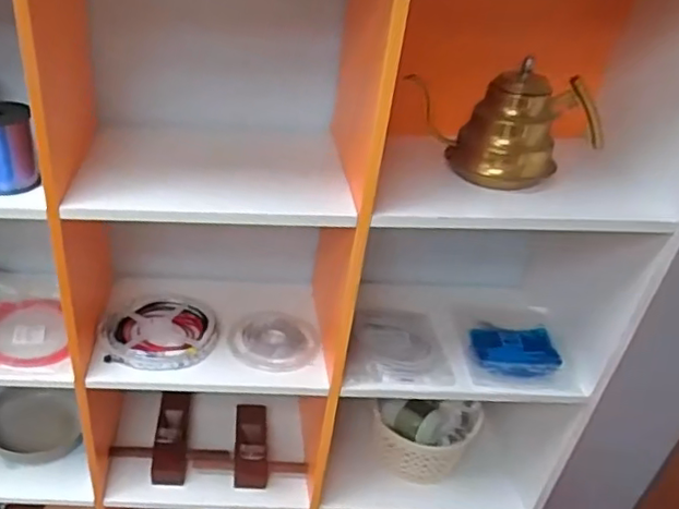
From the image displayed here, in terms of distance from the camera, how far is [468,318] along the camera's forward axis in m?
1.156

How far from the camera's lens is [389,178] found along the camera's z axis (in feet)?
3.196

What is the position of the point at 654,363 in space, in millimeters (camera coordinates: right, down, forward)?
(798, 302, 1860)

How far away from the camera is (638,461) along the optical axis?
74.28 inches

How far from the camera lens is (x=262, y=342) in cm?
106.5

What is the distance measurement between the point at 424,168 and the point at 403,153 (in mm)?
40

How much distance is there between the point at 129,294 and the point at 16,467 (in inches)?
15.92

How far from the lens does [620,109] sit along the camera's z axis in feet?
3.267

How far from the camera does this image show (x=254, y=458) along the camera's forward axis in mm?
1144

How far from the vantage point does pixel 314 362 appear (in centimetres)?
105.1

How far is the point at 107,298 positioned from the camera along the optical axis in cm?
112.8

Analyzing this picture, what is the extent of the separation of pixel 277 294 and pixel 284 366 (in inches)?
6.67

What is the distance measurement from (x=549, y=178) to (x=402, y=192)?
8.23 inches

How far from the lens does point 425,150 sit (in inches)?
39.22

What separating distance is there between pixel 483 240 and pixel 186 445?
66.5cm

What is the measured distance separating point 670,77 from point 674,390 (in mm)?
1158

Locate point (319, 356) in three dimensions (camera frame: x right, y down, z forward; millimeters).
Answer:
(-39, 172, 1058)

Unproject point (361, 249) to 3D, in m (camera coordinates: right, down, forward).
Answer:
(0.022, -0.003, 0.865)
